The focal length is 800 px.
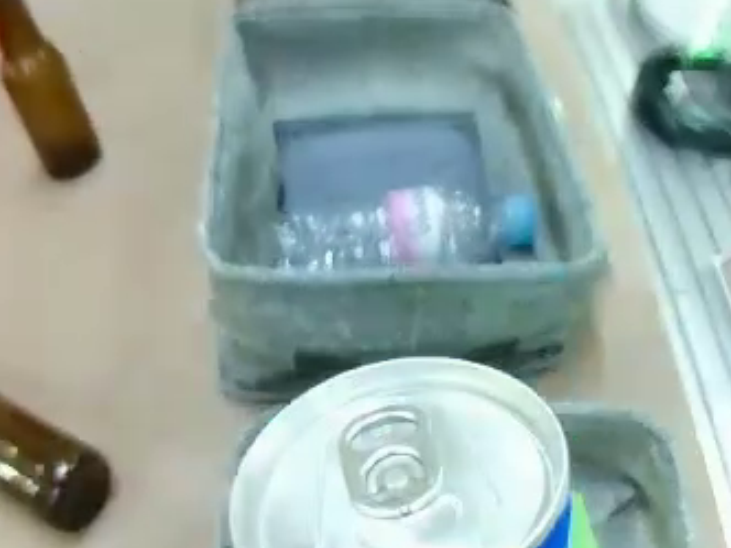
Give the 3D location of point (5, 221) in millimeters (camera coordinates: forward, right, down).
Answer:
(618, -298, -48)

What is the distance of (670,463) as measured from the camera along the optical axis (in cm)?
35.0

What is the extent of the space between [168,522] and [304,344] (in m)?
0.134

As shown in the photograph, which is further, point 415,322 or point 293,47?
point 293,47

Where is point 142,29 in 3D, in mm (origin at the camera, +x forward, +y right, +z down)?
(780, -230, -254)

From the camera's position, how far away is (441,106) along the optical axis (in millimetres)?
626

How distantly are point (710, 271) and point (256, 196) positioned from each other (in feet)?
1.380

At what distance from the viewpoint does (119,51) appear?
0.759m

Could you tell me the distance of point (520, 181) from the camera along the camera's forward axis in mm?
562

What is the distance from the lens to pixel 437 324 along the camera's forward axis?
423 millimetres

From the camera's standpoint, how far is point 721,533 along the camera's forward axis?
15.97 inches

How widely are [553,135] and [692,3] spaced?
46.9 cm

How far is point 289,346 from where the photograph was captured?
42.8 cm

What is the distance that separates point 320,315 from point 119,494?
0.559ft

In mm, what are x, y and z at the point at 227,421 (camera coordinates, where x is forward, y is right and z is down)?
(477, -85, 89)

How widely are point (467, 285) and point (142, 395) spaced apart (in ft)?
0.745

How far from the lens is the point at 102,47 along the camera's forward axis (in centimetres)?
76.9

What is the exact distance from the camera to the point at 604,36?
0.919 metres

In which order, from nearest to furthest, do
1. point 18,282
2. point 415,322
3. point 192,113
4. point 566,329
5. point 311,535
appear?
point 311,535
point 415,322
point 566,329
point 18,282
point 192,113

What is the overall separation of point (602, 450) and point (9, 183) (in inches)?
20.96

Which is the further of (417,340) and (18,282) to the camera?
(18,282)

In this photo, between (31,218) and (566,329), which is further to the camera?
(31,218)

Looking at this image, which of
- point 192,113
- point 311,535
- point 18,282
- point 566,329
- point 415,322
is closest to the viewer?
point 311,535
